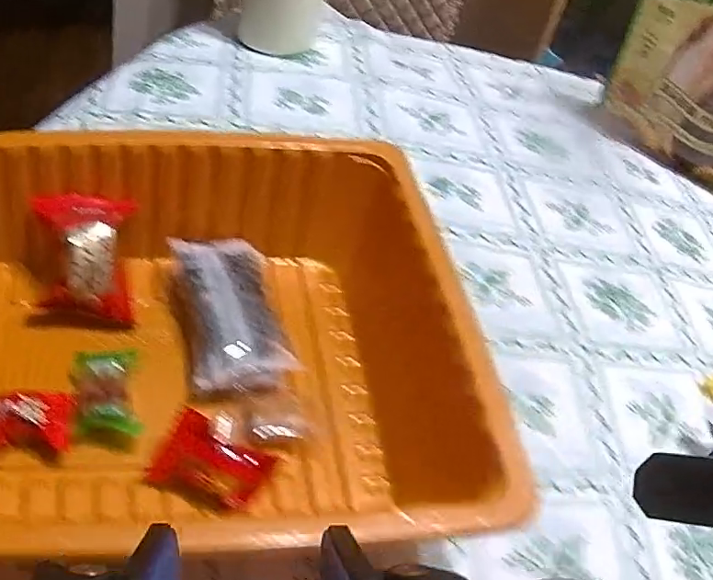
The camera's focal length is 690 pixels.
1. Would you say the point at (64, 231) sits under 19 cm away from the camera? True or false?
False.
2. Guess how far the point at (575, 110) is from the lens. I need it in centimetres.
61.6 cm.
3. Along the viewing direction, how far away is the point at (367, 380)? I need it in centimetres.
32.8 cm.
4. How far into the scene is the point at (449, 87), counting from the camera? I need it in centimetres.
57.2 cm.
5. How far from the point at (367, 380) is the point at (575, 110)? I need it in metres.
0.415 m.
